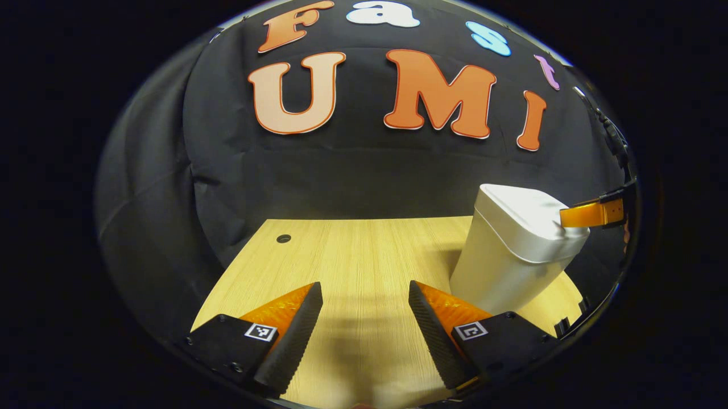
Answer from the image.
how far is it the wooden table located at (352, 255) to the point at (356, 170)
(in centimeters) 30.0cm
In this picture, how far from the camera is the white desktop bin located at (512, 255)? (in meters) 0.181m
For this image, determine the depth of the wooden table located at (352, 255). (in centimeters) 53.8cm
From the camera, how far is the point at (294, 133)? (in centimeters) 44.7cm
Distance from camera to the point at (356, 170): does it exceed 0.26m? Yes
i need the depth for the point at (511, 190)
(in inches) 11.9in
